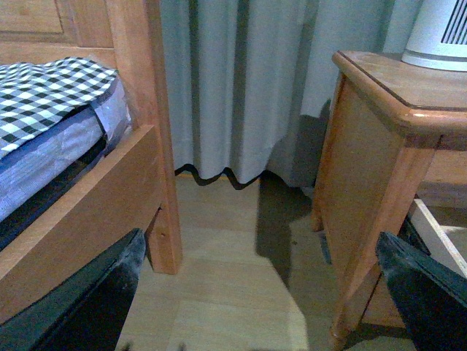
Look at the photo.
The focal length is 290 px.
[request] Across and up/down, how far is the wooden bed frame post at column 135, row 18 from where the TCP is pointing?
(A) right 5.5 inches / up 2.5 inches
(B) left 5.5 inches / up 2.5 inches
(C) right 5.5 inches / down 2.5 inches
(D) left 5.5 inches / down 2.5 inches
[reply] (B)
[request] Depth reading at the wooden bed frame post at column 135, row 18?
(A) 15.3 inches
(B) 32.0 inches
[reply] (A)
